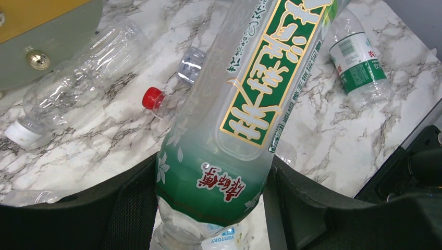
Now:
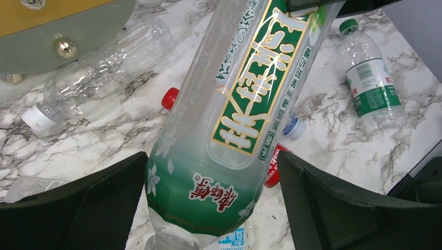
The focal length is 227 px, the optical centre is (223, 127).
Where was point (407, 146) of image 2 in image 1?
[397, 118]
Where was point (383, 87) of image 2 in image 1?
[367, 62]
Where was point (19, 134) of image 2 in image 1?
[7, 150]
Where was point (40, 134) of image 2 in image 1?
[27, 147]
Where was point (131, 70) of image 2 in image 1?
[108, 74]
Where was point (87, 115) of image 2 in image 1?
[71, 123]
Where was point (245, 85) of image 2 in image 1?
moved
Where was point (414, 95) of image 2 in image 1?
[402, 65]
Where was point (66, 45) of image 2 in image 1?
[38, 57]
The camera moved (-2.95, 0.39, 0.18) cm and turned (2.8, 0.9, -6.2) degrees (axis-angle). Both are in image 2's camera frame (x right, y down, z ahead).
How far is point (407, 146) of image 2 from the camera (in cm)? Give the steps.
Same point in image 1: (397, 118)
Lens distortion: small
Corrected for the turn = (397, 118) rotated by (-2.8, -0.9, 6.2) degrees = (391, 148)
Shift in x = 391 - 407 = -16 px
Pixels from centre = 391 - 223 = 168 px
Depth = (focal length * move right - pixels from centre * move ahead) / shift = (227 * (-2.95) - 168 * 0.18) / (-16) = (-669.65 - 30.24) / (-16) = -699.89 / (-16) = 43.7 cm
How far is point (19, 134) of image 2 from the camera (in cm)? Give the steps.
Same point in image 1: (7, 150)
Lens distortion: small
Corrected for the turn = (7, 150) rotated by (-2.8, -0.9, 6.2) degrees = (-3, 138)
Shift in x = -3 - 19 = -22 px
Pixels from centre = -3 - 223 = -226 px
Depth = (focal length * move right - pixels from centre * move ahead) / shift = (227 * (-2.95) - (-226) * 0.18) / (-22) = (-669.65 - (-40.68)) / (-22) = -628.97 / (-22) = 28.6 cm
